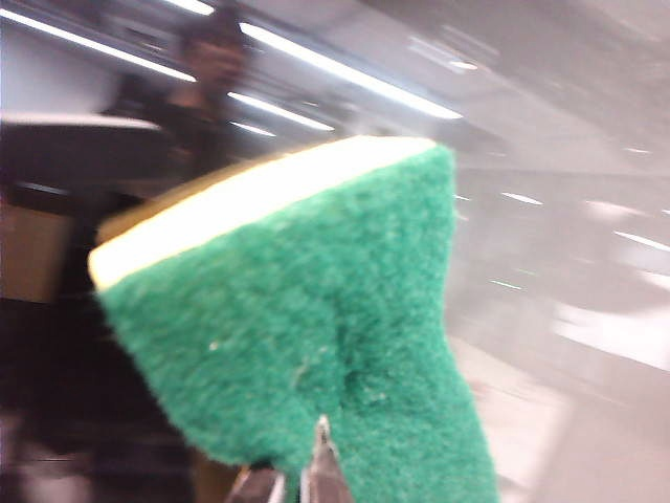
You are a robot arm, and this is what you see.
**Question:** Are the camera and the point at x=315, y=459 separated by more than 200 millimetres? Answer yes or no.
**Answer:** no

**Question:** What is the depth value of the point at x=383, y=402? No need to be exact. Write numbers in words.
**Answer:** one hundred seven millimetres

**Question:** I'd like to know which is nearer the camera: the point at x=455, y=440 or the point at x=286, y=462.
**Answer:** the point at x=286, y=462

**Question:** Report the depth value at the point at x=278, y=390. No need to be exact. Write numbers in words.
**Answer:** ninety-six millimetres

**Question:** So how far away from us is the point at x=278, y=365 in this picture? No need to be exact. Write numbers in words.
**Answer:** ninety-six millimetres

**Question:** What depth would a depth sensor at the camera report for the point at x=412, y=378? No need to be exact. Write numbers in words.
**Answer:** one hundred nine millimetres

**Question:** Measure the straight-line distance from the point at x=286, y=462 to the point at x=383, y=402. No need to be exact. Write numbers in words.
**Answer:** twenty-six millimetres

